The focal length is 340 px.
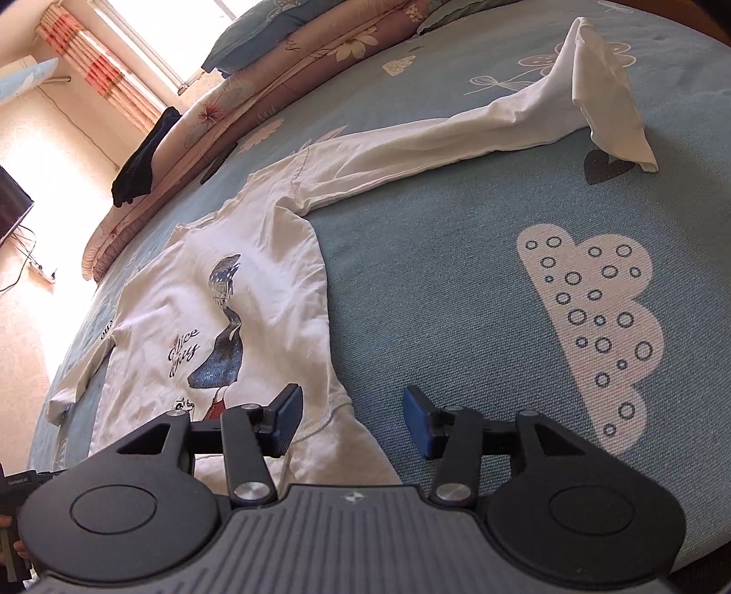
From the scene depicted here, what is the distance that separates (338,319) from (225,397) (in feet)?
0.296

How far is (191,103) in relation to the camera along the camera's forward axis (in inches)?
83.19

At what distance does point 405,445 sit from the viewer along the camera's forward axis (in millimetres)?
145

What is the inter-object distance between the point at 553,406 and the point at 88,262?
6.065 ft

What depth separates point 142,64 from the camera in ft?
5.565

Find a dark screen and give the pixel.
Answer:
(11, 205)

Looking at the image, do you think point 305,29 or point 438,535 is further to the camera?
point 305,29

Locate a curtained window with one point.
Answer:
(151, 41)

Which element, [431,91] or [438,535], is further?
[431,91]

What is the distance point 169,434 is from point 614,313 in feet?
0.599

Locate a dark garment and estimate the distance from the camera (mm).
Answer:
(141, 155), 908 mm

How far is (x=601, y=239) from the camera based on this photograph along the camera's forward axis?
0.149 meters

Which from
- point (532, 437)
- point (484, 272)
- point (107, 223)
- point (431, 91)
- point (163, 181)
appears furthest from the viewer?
point (107, 223)

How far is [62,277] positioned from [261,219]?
1.954 meters

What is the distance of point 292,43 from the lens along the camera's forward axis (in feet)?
2.425

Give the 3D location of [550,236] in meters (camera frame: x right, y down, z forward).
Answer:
(0.114, -0.044, 0.170)

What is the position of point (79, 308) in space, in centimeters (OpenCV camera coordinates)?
(-161.9, -3.3, 152.4)

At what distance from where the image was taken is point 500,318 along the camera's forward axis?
0.163 meters

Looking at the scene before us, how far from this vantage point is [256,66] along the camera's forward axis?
0.788 m

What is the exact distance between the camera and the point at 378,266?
23.3 cm
